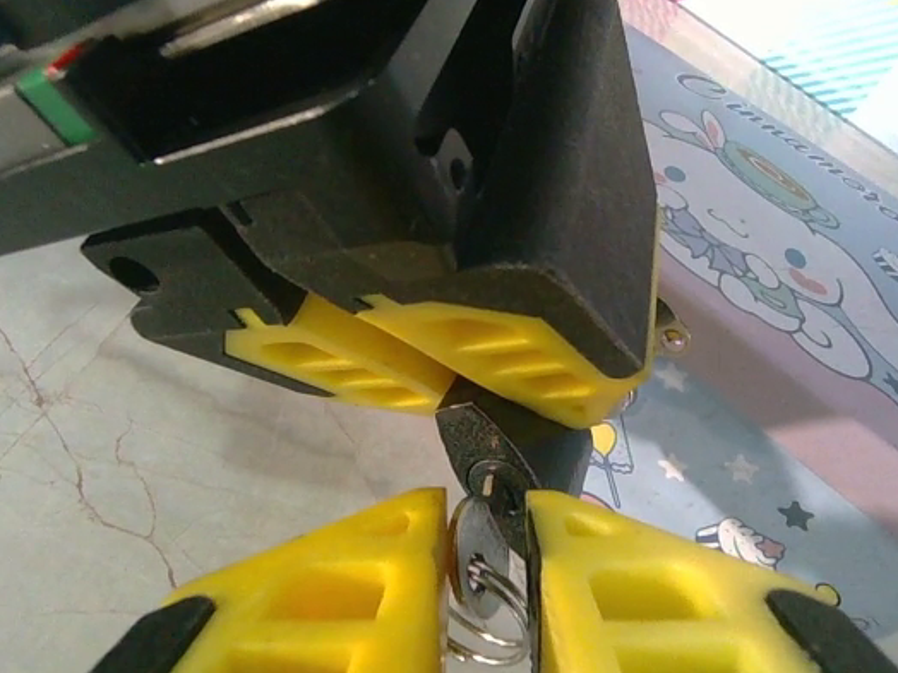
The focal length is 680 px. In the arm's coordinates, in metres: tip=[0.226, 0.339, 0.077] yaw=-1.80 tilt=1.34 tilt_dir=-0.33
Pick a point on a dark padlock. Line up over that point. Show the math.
Dark padlock: pixel (518, 432)
Going straight down, the gripper lands at: (489, 524)
Gap right in the picture ~ 0.005 m
Gap up in the picture ~ 0.015 m
Picture right, in the arm's axes = (cos(yaw), sin(yaw)) = (cos(-1.80), sin(-1.80)) = (-0.227, -0.974)
Picture up, in the arm's axes = (-sin(yaw), cos(yaw)) = (0.974, -0.227)
Move = gap right * picture right + gap up * picture up = 0.005 * (-0.227, -0.974) + 0.015 * (0.974, -0.227) = (0.013, -0.008) m
New position = tip + move = (0.226, 0.339) + (0.013, -0.008) = (0.239, 0.331) m
Distance to move = sqrt(0.013**2 + (-0.008)**2) = 0.015 m
Lined up to begin with (within 0.02 m)? 0.015 < 0.02, so yes
